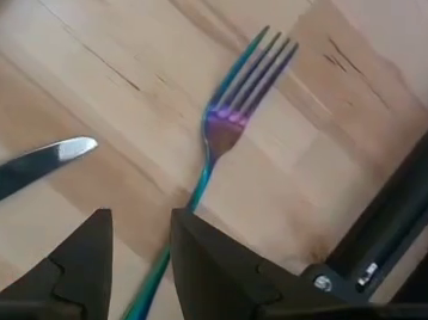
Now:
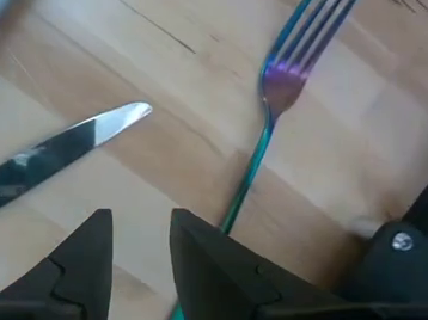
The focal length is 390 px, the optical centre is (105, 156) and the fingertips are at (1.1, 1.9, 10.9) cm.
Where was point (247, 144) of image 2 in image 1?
[187, 184]
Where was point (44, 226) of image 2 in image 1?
out of view
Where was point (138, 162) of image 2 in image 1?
[79, 196]
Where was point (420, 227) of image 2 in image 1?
[338, 271]
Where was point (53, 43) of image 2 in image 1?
[2, 73]
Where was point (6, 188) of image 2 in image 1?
out of view
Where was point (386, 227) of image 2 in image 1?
[311, 268]
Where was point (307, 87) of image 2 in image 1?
[246, 132]
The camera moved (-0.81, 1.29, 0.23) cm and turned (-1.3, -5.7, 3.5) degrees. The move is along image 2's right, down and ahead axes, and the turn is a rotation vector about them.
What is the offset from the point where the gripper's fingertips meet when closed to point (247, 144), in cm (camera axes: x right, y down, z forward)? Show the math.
Same point in image 1: (187, 184)
Lens distortion: small
With the camera's turn undone = (187, 184) rotated by (1.3, 5.7, -3.5) degrees = (230, 169)
Disparity in y = 169 - 144 = 25 px
Pixels from centre = 169 - 156 = 13 px
Depth = (focal length * move down - pixels from centre * move ahead) / disparity = (390 * 1.29 - 13 * 0.23) / 25 = (503.1 - 2.99) / 25 = 500.11 / 25 = 20.0 cm
Right of the camera = (x - centre x) * depth / focal length = (247 - 105) * 20.0 / 390 = 7.3 cm
Down from the camera = (y - centre y) * depth / focal length = (144 - 156) * 20.0 / 390 = -0.6 cm
From the fingertips = (right, down, depth) - fingertips = (7.3, -0.6, 20.0) - (1.1, 1.9, 10.9) = (6.2, -2.5, 9.1) cm
Would the fingertips close on that exact spot? no
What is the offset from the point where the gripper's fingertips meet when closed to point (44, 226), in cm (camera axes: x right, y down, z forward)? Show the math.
Same point in image 1: out of view, so can't triangulate
Depth by eye ≈ 20.0 cm
Right of the camera = (x - centre x) * depth / focal length = (44 - 105) * 20.0 / 390 = -3.1 cm
Down from the camera = (y - centre y) * depth / focal length = (226 - 156) * 20.0 / 390 = 3.6 cm
From the fingertips = (right, down, depth) - fingertips = (-3.1, 3.6, 20.0) - (1.1, 1.9, 10.9) = (-4.2, 1.7, 9.1) cm
Would the fingertips close on that exact spot? no
